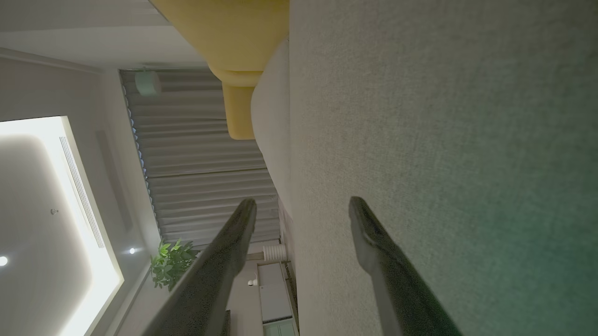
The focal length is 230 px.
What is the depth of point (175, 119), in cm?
342.7
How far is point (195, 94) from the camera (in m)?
3.383
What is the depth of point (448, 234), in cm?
10.1
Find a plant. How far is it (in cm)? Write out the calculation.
Position in the image: (170, 263)
Opposite edges: (154, 284), (182, 244)
Span in pixels = sqrt((182 - 154)**2 + (284 - 244)**2) = 49 px
True span ~ 65.2 cm
Distance from the camera = focal length * true span / span in pixels = 230 * 65.2 / 49 = 306.0 cm
